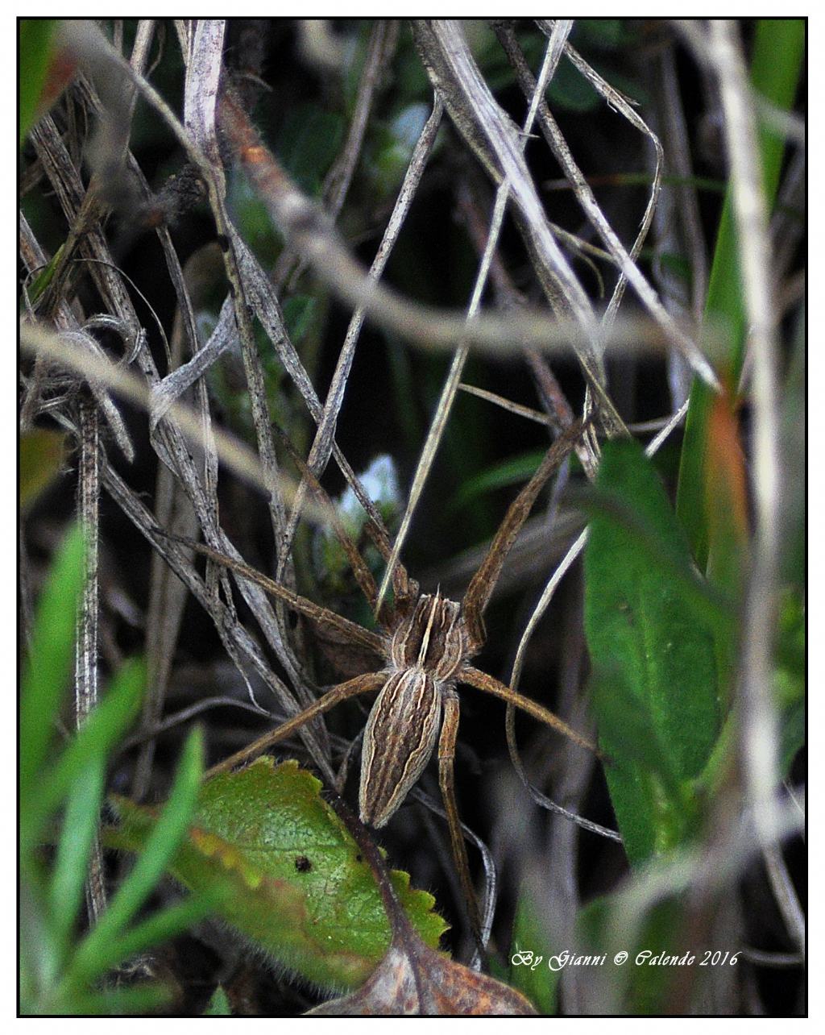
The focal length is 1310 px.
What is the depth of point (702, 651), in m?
0.067
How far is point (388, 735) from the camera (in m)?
0.076
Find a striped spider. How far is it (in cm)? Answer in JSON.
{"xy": [412, 666], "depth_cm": 8.0}
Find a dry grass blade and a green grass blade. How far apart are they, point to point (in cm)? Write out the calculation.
Dry grass blade: pixel (767, 430), depth ≈ 5.5 cm
Green grass blade: pixel (726, 272), depth ≈ 6.9 cm
Gap across the image ≈ 0.9 cm
Depth gap = 6.9 - 5.5 = 1.4 cm
Distance = √(gap across the image² + depth gap²) = √(0.9² + 1.4²) = 1.7 cm
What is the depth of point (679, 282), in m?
0.095
